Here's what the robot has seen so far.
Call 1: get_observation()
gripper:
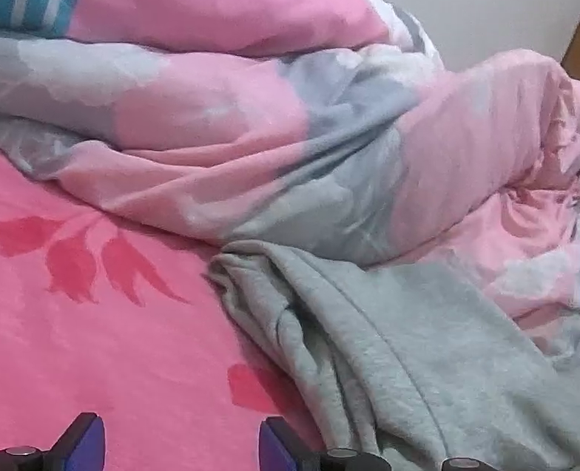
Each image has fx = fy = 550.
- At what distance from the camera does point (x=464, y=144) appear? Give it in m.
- 0.511 meters
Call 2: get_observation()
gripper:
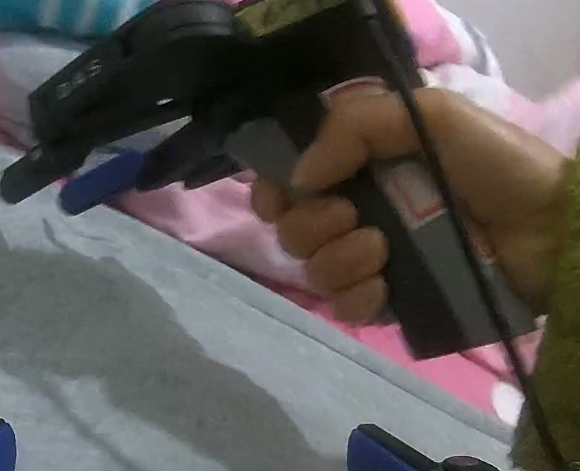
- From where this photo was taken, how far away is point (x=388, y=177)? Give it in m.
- 0.188 meters
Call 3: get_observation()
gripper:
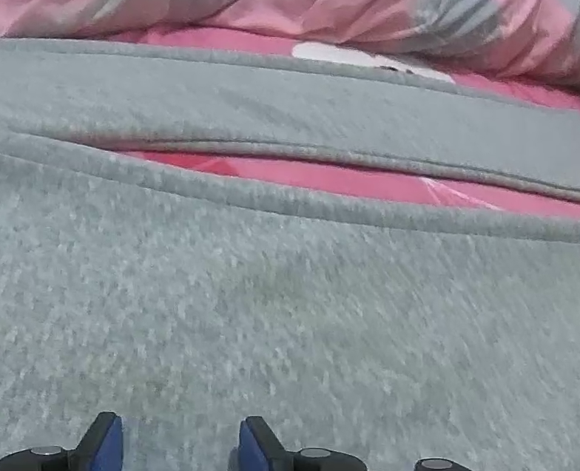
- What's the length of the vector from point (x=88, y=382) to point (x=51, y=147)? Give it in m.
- 0.142 meters
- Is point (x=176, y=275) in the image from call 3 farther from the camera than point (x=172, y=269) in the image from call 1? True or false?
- false
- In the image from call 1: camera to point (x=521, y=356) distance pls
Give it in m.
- 0.375 meters
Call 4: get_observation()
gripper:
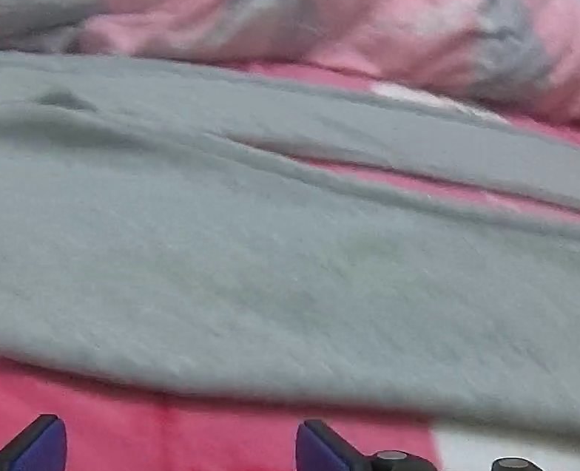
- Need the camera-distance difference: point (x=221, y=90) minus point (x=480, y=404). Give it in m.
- 0.311 meters
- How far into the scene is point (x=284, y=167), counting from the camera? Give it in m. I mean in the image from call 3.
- 0.342 meters
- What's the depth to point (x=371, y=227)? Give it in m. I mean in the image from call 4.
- 0.330 meters
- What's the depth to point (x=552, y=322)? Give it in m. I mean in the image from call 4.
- 0.289 meters
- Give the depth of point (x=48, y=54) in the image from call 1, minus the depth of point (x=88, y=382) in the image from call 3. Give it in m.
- 0.207 meters
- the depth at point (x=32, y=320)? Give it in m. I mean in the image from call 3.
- 0.186 meters
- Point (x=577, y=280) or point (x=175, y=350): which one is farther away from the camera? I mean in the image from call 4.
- point (x=577, y=280)
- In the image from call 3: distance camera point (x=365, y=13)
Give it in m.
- 0.589 meters
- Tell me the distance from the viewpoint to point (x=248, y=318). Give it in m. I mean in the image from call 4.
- 0.236 meters
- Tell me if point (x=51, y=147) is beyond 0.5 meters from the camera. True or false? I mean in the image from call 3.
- false
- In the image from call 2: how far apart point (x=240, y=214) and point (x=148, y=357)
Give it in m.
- 0.154 meters
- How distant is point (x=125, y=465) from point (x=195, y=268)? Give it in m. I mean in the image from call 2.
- 0.177 meters
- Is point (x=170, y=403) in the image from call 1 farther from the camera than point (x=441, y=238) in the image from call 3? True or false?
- false
